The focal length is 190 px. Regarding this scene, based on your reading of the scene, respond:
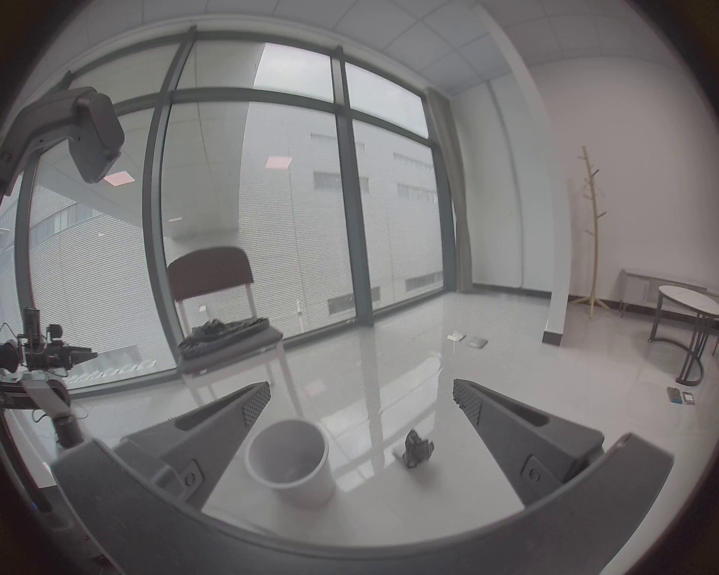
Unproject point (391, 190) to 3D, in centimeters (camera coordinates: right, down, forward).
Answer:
(33.4, -102.4, 189.2)

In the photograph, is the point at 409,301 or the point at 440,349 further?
the point at 409,301

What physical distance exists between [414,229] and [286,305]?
1617 millimetres

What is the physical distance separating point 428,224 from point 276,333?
87.78 inches

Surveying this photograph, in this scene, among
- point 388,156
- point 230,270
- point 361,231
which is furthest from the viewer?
point 388,156

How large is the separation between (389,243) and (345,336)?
1019mm

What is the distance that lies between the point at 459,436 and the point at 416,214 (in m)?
2.153

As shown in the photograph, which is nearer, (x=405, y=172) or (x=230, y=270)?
(x=230, y=270)

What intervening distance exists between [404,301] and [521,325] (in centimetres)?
119.7

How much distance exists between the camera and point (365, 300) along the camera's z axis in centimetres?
168.5

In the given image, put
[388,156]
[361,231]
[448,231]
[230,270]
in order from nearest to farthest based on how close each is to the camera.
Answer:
[230,270]
[361,231]
[388,156]
[448,231]

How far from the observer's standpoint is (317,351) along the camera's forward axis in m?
1.378

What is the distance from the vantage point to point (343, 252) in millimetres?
1689

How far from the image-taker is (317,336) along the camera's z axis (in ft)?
5.083

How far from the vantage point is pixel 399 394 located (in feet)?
2.864

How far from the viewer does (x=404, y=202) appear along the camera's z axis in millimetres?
2017

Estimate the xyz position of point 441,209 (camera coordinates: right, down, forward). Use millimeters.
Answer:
(1112, -1060, 2392)

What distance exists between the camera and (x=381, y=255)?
1.905 meters

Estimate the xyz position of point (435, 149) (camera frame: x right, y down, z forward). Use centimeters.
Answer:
(104.1, -189.6, 218.9)

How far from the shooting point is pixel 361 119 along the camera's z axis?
1529 mm

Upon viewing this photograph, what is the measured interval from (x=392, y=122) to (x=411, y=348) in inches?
90.41

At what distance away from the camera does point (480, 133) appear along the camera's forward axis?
72.98 inches
